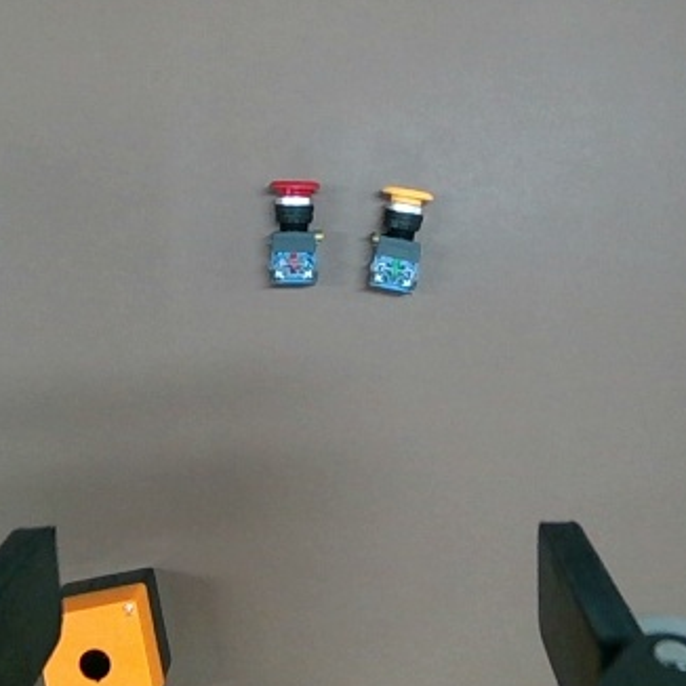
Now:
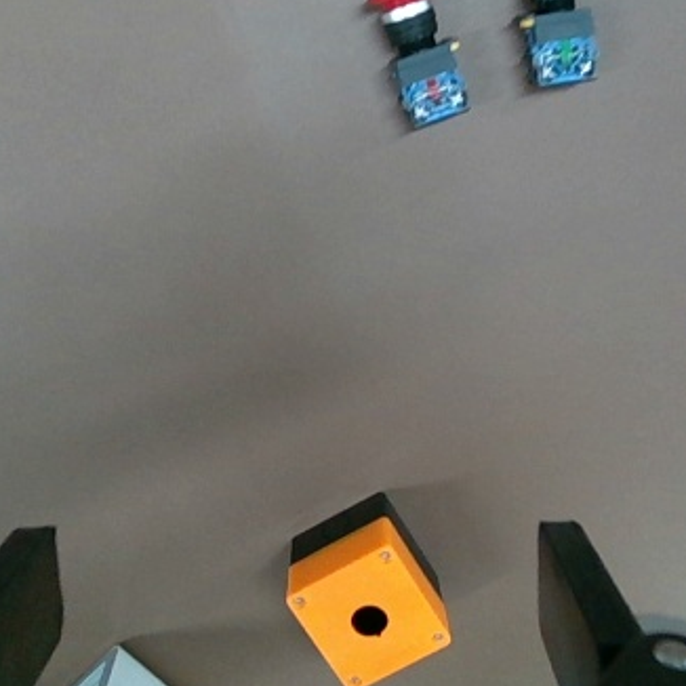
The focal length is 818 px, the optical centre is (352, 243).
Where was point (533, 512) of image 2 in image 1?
[268, 629]
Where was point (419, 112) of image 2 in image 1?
[278, 274]
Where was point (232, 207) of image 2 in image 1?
[121, 296]
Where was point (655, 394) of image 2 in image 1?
[394, 559]
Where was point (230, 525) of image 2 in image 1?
hidden
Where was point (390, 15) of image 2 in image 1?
[281, 200]
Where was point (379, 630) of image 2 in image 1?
[100, 676]
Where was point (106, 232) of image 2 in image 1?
[20, 281]
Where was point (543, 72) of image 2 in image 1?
[376, 276]
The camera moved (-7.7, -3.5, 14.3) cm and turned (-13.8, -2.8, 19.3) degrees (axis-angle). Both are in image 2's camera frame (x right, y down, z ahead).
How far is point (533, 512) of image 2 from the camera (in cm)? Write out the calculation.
In image 1: (268, 629)
Lens distortion: small
Corrected for the turn = (268, 629) rotated by (13.8, 2.8, -19.3) degrees = (403, 411)
Disparity in x = 403 - 533 = -130 px
Pixels from centre = 403 - 352 = 51 px
Depth = (focal length · move right - pixels from centre · move ahead) / disparity = (818 · (-7.7) - 51 · 14.3) / (-130) = (-6298.6 - 729.3) / (-130) = -7027.9 / (-130) = 54.1 cm
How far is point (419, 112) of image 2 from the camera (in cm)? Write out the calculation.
In image 1: (278, 274)
Lens distortion: small
Corrected for the turn = (278, 274) rotated by (13.8, 2.8, -19.3) degrees = (298, 95)
Disparity in x = 298 - 419 = -121 px
Pixels from centre = 298 - 352 = -54 px
Depth = (focal length · move right - pixels from centre · move ahead) / disparity = (818 · (-7.7) - (-54) · 14.3) / (-121) = (-6298.6 - (-772.2)) / (-121) = -5526.4 / (-121) = 45.7 cm
